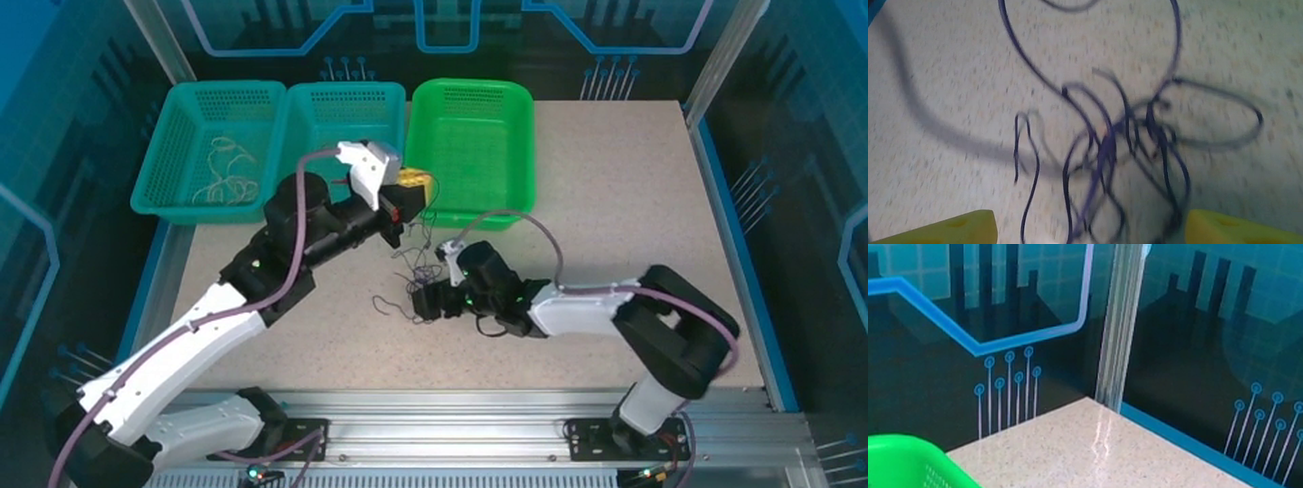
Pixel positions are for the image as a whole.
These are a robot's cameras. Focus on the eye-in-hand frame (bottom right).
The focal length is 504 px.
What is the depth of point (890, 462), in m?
0.578
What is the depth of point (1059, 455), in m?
0.769
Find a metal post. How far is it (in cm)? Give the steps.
Location: (1131, 262)
Endpoints: (1112, 262), (1144, 266)
Apparent size = √((1144 − 1112)² + (266 − 262)²) = 32 px
Physical size ≈ 5.4 cm
Depth = focal length × physical size ÷ apparent size = 504 × 5.4 ÷ 32 = 85.1 cm
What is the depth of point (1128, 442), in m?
0.831
